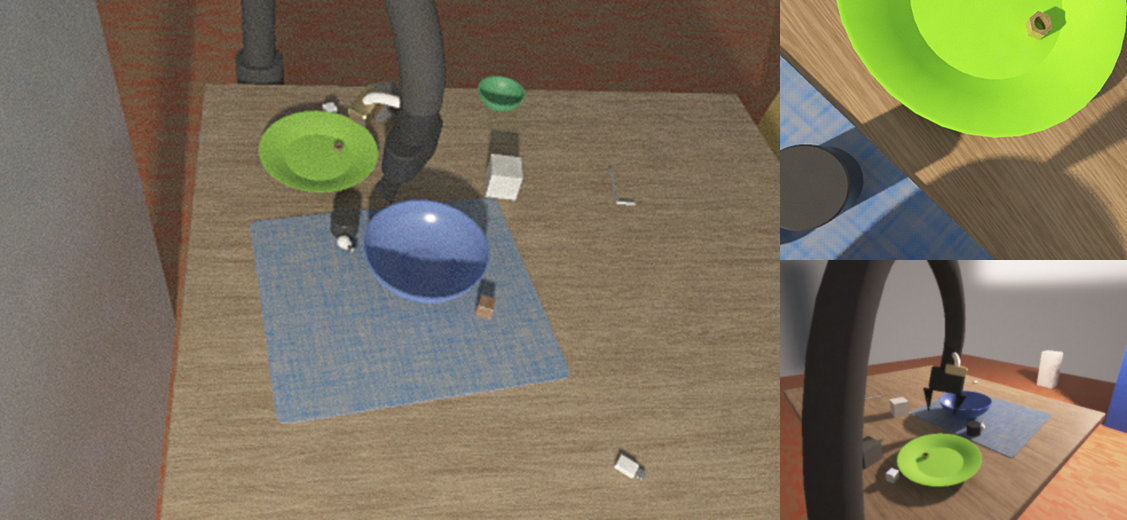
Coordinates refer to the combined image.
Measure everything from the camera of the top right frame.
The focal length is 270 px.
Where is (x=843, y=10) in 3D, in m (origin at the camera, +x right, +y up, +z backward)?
(-0.063, 0.070, -0.170)

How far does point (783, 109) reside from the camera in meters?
0.18

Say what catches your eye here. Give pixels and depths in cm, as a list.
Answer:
- nut (1043, 21): 19.4 cm
- cylinder (807, 186): 14.6 cm
- plate (977, 29): 19.3 cm

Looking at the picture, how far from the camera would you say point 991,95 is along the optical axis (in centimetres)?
18.4

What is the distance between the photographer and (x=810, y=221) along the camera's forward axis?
0.474ft

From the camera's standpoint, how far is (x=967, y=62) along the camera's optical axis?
190mm

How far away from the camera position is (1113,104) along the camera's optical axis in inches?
7.92

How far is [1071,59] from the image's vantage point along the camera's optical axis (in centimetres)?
19.1

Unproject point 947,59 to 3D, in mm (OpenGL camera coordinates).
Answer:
(-2, 49, -189)

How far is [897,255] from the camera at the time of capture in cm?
17.5

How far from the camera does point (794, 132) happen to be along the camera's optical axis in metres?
0.18
